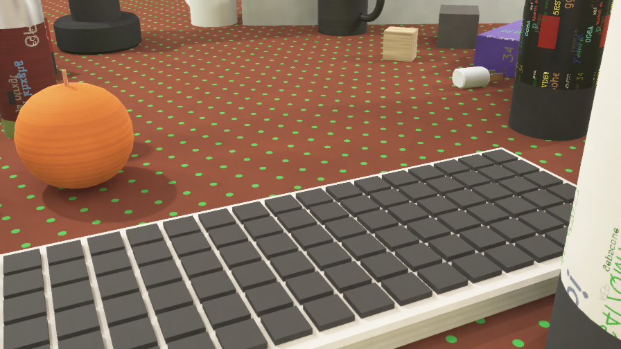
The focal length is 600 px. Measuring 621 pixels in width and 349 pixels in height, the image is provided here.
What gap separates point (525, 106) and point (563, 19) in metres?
0.07

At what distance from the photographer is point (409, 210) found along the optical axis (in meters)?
0.33

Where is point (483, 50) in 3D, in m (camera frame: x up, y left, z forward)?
(0.128, -0.178, 0.622)

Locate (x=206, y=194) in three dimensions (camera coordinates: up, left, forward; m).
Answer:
(-0.013, 0.066, 0.382)

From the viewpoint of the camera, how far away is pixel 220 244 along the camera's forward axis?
0.971 ft

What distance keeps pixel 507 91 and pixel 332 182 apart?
0.856ft

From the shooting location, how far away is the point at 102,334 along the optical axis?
240 mm

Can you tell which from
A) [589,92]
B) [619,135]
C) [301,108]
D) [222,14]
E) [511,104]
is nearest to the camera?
[619,135]

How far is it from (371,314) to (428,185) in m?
0.13

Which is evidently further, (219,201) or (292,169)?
(292,169)

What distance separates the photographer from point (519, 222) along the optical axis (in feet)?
1.02

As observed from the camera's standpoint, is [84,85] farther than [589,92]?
No

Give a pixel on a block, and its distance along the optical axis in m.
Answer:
[458, 26], 0.717 m

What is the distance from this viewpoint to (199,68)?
65.5 centimetres

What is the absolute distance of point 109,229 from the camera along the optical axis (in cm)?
34.3

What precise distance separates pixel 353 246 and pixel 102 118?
6.93 inches

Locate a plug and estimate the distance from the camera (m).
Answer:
[474, 77], 0.573 m

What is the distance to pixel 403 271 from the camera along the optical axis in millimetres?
275

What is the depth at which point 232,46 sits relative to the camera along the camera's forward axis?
750mm
